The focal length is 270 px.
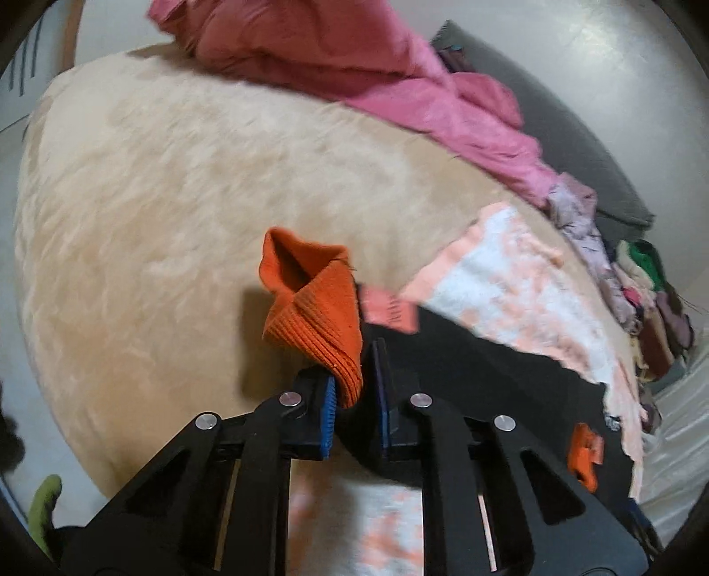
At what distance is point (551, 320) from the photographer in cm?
30.1

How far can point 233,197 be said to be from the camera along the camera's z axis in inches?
7.82

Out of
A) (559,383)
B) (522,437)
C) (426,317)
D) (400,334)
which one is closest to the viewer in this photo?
(522,437)

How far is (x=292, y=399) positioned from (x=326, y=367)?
19 millimetres

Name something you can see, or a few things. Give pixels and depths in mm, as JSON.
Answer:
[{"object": "beige fleece cover", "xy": [177, 177], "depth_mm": 183}]

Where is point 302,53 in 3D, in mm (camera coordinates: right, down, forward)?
(-92, -411, 356)

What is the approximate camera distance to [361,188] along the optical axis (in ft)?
0.93

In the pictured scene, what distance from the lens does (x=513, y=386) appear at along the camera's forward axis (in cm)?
19.6

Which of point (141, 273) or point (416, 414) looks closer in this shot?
point (416, 414)

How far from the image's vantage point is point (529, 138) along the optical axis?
1057 mm

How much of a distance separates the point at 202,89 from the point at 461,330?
0.47m

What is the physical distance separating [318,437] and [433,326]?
151mm

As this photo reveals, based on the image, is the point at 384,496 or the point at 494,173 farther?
the point at 494,173

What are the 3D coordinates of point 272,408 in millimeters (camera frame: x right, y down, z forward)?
(-23, 36, 70)

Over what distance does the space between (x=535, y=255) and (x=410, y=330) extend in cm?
38.2

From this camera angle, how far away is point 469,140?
612mm

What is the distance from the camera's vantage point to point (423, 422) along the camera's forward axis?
2.60 inches

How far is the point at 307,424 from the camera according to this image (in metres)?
0.07
